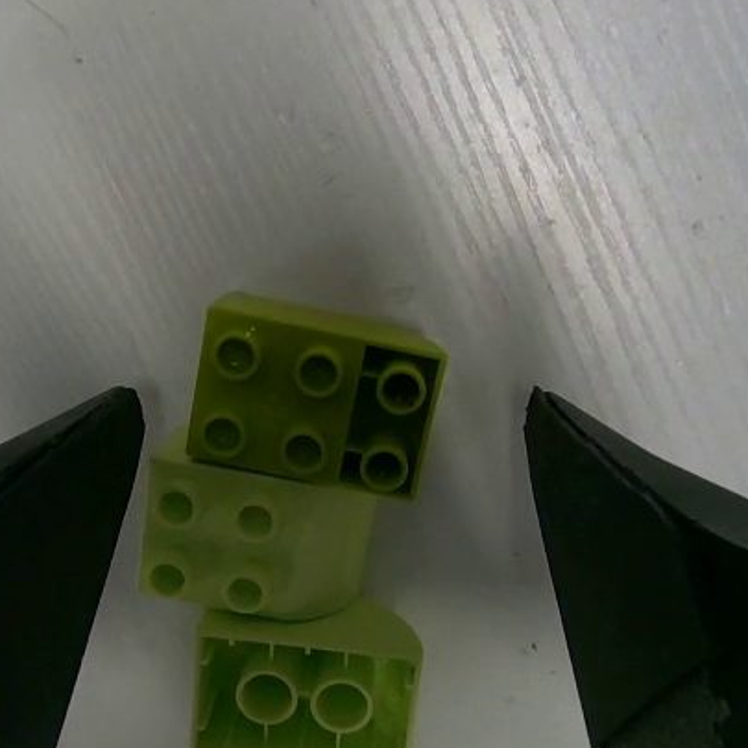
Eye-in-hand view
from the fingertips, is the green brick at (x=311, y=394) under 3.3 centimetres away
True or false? True.
